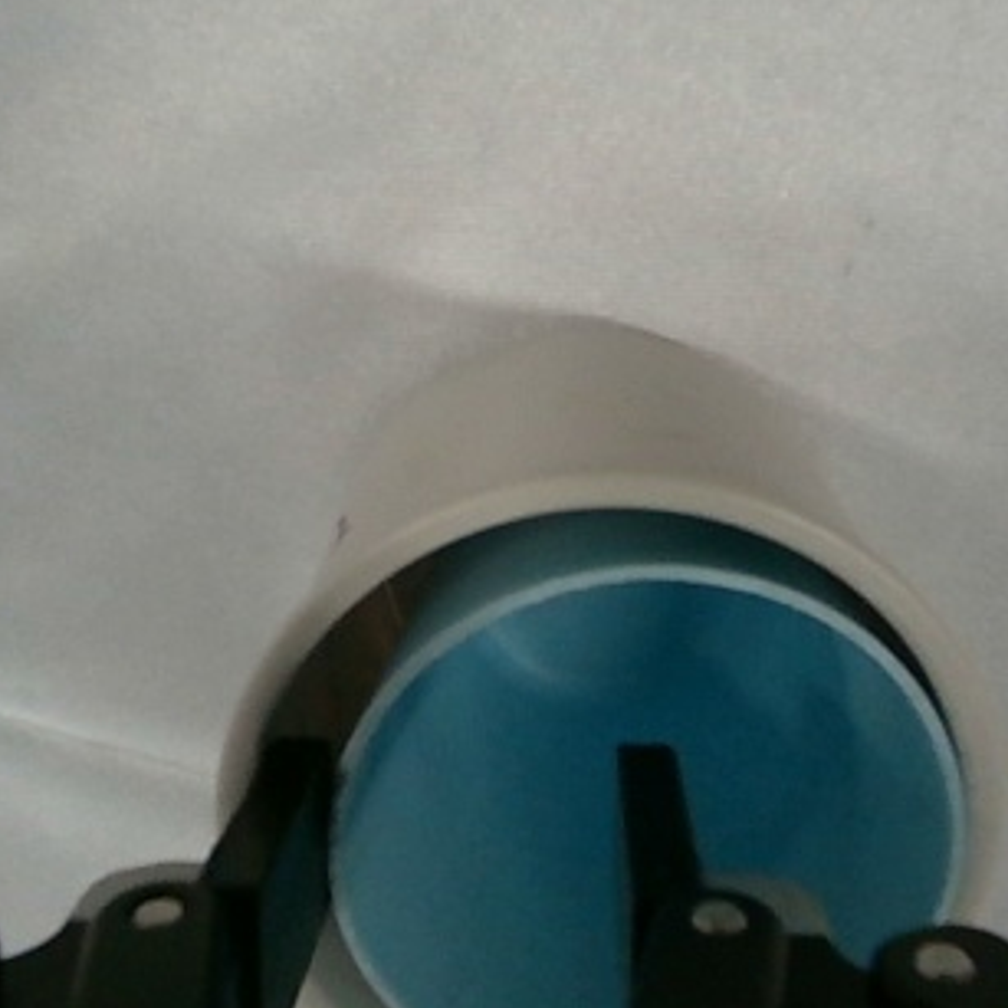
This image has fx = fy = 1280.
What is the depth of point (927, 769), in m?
0.17
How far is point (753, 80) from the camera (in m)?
0.21
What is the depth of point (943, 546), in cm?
23.3
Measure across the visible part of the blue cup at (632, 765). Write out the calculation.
Real size ≈ 7.7 cm
Endpoints: (339, 915), (883, 637)
Size in the image = √((883 - 339)² + (915 - 637)²) = 611 px
